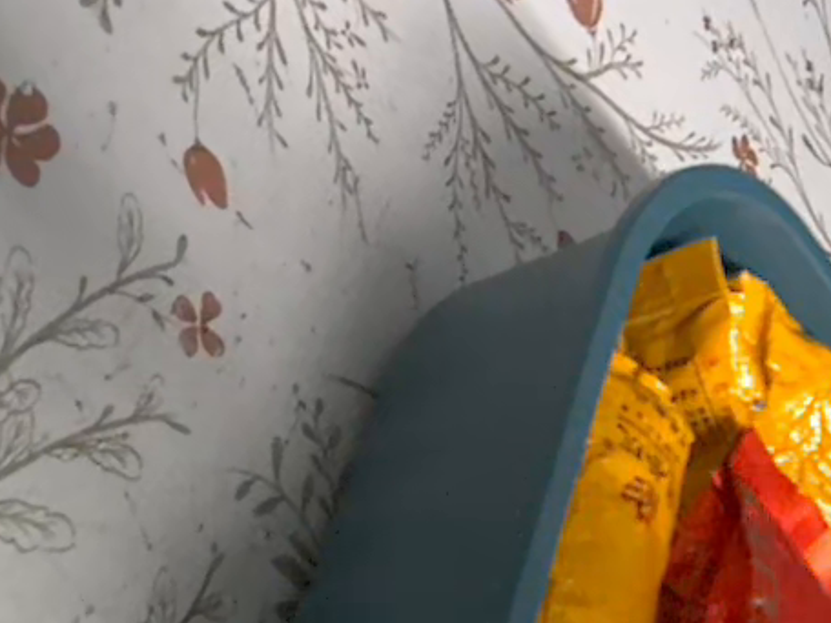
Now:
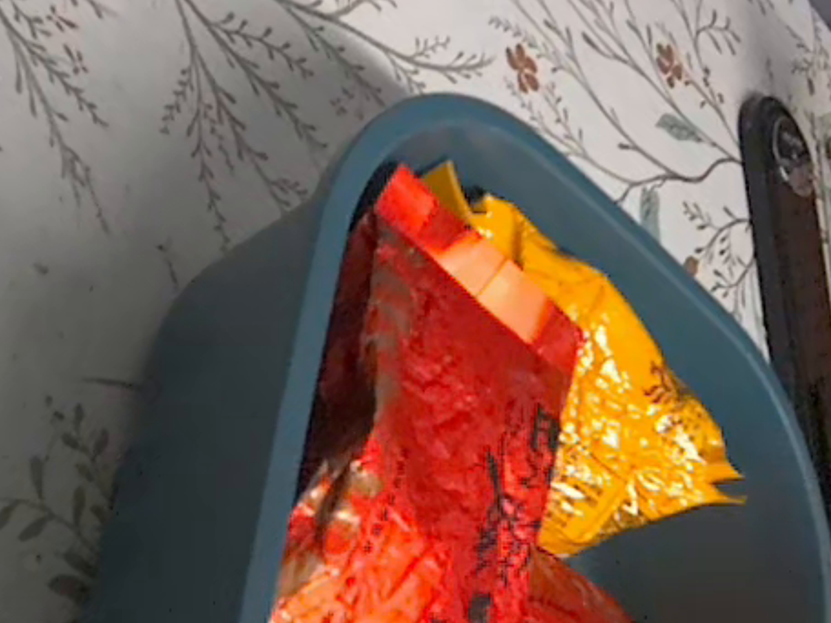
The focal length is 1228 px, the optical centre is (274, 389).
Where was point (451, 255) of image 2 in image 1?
[704, 321]
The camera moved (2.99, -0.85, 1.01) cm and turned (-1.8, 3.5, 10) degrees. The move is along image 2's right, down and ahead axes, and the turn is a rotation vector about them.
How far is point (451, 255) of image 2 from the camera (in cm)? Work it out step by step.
Same point in image 1: (704, 321)
Lens distortion: small, but non-square pixels can throw off triangulation
Depth: about 21.5 cm
